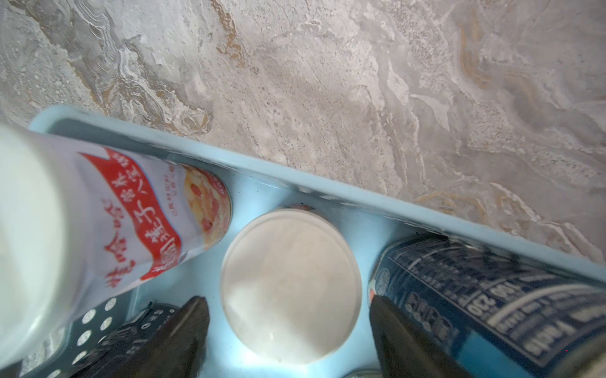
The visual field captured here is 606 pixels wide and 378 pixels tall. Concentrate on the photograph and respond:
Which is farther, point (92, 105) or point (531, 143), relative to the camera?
point (92, 105)

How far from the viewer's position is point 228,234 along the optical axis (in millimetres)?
176

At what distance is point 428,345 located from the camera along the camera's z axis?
6.4 centimetres

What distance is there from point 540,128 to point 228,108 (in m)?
0.238

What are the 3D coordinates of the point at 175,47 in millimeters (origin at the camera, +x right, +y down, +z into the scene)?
(-100, -111, 181)

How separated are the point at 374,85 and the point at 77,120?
18.1 centimetres

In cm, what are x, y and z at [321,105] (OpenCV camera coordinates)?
(2.3, -6.1, 16.9)

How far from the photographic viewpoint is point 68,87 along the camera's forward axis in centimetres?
19.1

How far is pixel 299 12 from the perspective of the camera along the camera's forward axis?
171mm

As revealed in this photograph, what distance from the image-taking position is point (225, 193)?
0.553 feet

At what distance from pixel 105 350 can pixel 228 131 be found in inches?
6.16

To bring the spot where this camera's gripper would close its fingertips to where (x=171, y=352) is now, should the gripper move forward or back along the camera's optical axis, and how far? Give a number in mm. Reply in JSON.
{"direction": "back", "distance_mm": 28}

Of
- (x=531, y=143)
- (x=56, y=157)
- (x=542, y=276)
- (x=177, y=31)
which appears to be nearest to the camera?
(x=56, y=157)

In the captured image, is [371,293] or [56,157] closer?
[56,157]

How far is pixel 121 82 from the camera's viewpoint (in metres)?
0.186

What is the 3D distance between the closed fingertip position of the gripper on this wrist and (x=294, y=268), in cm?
1.8

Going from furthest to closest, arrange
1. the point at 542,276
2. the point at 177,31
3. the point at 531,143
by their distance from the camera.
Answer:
the point at 177,31
the point at 531,143
the point at 542,276

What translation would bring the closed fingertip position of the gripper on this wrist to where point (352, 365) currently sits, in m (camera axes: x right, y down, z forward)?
(0.046, 0.081, 0.073)

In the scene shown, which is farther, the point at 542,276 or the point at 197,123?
the point at 197,123

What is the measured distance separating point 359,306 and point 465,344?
0.125ft

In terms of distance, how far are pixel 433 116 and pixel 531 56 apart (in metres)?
0.079

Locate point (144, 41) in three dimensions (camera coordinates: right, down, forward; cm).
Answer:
(-12.9, -11.8, 18.4)

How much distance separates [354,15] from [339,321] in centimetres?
19.7

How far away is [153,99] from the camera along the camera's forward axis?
18.3 centimetres

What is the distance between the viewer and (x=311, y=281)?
9.1 centimetres

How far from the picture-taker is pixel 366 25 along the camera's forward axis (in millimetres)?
166

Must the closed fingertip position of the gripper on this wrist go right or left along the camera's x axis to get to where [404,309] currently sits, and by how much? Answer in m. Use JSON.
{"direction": "right", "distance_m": 0.057}
